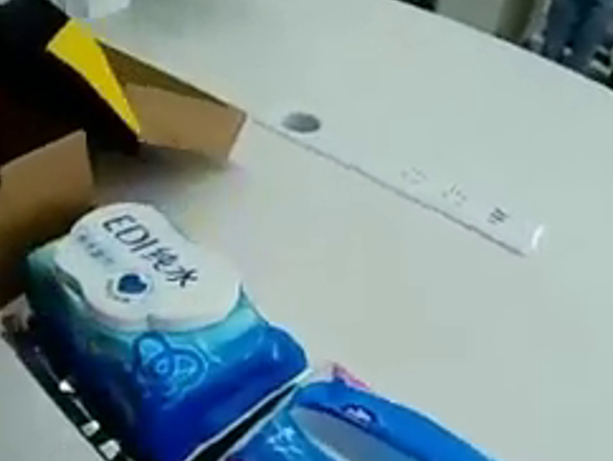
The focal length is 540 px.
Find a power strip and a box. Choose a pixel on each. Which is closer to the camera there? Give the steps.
Power strip: at (409, 181), depth ≈ 48.0 cm
Box: at (3, 176), depth ≈ 24.2 cm
Depths: 24.2 < 48.0
Answer: box
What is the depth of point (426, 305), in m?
0.364
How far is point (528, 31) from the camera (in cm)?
322.0
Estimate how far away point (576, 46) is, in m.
2.520
